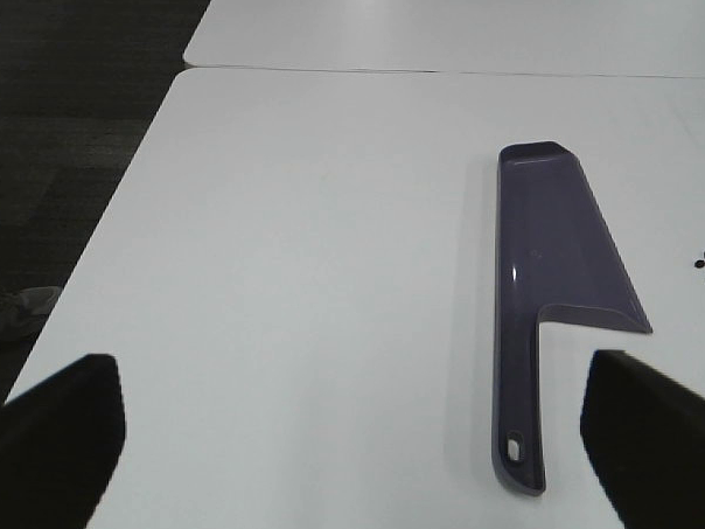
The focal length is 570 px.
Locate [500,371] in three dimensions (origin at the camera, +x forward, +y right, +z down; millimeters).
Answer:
(415, 105, 76)

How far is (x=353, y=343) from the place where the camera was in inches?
17.27

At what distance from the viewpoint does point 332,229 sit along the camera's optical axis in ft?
1.682

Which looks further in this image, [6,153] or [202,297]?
[6,153]

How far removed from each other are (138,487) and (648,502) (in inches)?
13.49

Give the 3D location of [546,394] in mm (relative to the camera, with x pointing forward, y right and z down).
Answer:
(412, 137, 91)

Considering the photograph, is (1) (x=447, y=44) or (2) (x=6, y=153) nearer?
(1) (x=447, y=44)

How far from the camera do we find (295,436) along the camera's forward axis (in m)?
0.393

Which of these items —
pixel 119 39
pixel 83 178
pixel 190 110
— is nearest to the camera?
pixel 190 110

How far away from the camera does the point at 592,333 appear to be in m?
0.444

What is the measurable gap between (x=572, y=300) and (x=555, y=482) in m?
0.146

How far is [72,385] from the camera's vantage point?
10.2 centimetres

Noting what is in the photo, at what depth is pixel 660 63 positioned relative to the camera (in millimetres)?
677

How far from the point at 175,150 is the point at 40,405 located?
52.5cm

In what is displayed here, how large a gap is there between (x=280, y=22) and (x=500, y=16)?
0.942ft

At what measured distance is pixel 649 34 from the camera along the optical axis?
717 mm

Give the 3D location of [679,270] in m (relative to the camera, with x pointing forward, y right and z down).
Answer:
(0.481, 0.271, 0.005)

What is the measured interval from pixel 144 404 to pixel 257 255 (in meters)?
0.150

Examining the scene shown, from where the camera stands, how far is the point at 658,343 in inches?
17.19

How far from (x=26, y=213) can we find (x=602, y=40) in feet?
5.060

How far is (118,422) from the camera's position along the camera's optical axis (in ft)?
0.394

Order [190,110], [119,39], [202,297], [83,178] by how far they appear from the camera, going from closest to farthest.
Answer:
[202,297], [190,110], [83,178], [119,39]

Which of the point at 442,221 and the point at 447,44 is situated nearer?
the point at 442,221
